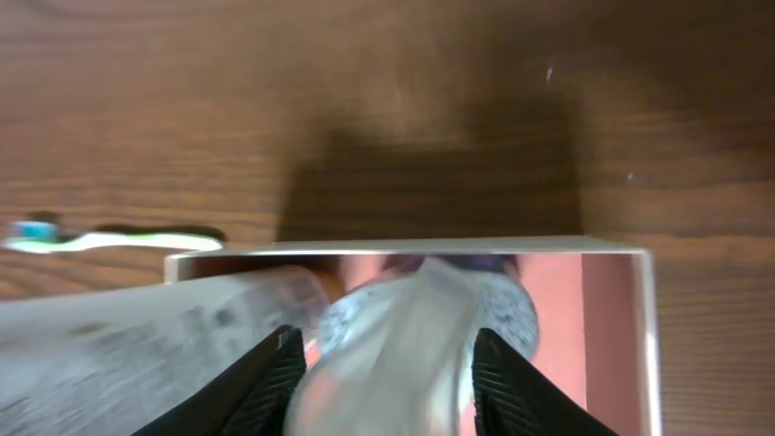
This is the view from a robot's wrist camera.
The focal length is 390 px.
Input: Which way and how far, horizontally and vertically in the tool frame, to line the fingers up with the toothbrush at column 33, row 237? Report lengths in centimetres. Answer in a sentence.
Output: The sideways and vertical offset from the gripper's axis to the toothbrush at column 33, row 237 is 27.5 cm to the left and 7.0 cm down.
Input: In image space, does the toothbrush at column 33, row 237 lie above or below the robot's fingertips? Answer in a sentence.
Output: The toothbrush at column 33, row 237 appears above the robot's fingertips in the photo.
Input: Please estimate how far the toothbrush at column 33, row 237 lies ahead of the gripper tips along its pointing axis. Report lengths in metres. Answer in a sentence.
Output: The forward distance from the fingertips along the gripper's pointing direction to the toothbrush at column 33, row 237 is 0.195 m.
